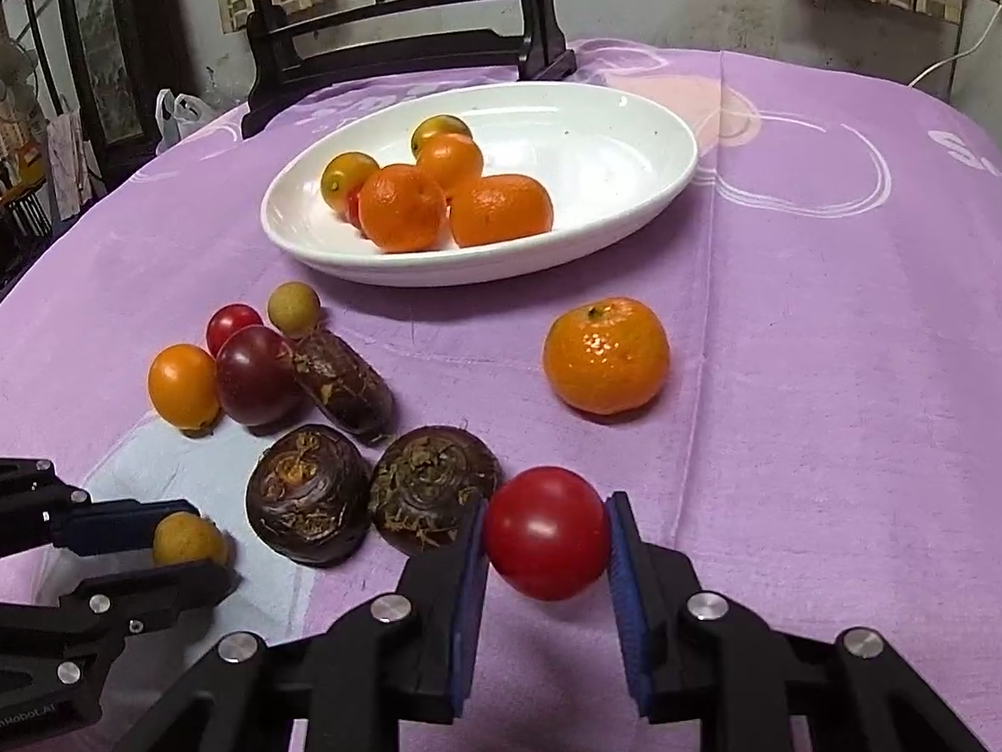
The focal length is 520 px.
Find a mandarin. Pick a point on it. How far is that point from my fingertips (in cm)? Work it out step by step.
Where the fingertips would meet: pixel (555, 521), depth: about 12.9 cm
Mandarin: pixel (494, 208), depth: about 20.5 cm
Ahead = object depth - fingertip depth = 20.5 - 12.9 = 7.6 cm
Right of the fingertips: about -2.4 cm
Down from the fingertips: about -10.6 cm
Distance = sqrt(ahead^2 + right^2 + down^2) = sqrt(7.6^2 + (-2.4)^2 + (-10.6)^2) = 13.3 cm
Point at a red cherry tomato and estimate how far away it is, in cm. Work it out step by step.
Position in the image: (545, 529)
Edge pixels: (510, 481), (586, 586)
Size in the image = sqrt((586 - 510)^2 + (586 - 481)^2) = 130 px
Actual size: about 2.8 cm
Depth = focal length * actual size / size in the image = 520 * 2.8 / 130 = 11.2 cm
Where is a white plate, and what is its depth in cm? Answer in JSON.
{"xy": [611, 158], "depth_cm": 30.8}
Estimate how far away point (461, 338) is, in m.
0.21
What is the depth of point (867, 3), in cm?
65.2
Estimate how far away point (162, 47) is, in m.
0.98
